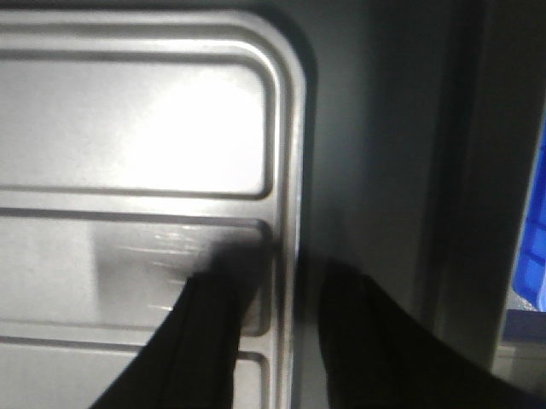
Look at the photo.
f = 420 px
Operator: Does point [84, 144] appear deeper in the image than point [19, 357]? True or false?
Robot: false
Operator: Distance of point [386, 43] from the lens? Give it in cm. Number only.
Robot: 11.3
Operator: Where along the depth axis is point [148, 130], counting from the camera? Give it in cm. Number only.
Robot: 11.5
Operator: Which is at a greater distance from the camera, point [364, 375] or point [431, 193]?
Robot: point [431, 193]
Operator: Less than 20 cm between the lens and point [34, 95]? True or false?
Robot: true
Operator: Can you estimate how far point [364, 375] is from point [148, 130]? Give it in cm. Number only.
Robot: 8.0
